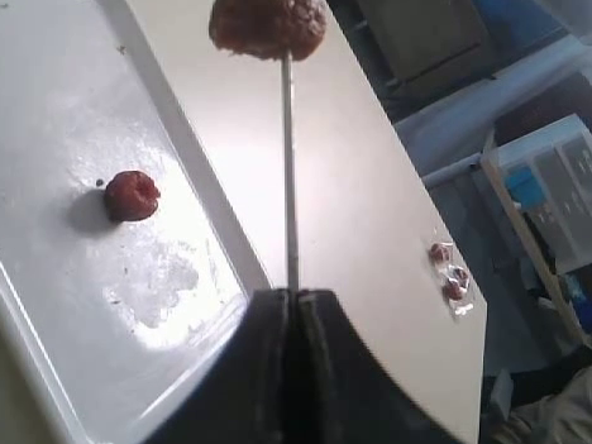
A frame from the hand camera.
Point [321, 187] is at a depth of 58.3 centimetres.
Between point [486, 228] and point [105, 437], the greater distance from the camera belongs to point [486, 228].
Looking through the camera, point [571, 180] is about 170.9 centimetres away.
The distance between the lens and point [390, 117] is 245.7 centimetres.
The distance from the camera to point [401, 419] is 7.6 centimetres.
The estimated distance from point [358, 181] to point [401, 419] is 61.3 centimetres.
